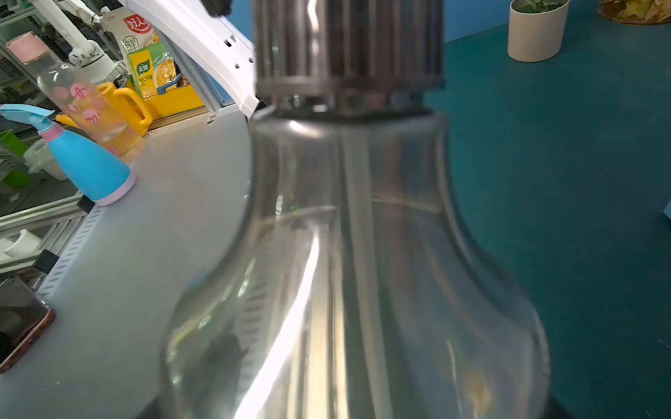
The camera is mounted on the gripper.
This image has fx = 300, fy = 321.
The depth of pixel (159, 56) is 29.7 inches.
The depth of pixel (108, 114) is 25.7 inches.
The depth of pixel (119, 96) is 27.3 inches.
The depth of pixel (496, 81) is 19.3 inches.
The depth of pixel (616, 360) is 9.6 inches.
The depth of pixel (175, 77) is 29.0 inches.
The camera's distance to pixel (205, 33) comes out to 13.0 inches.
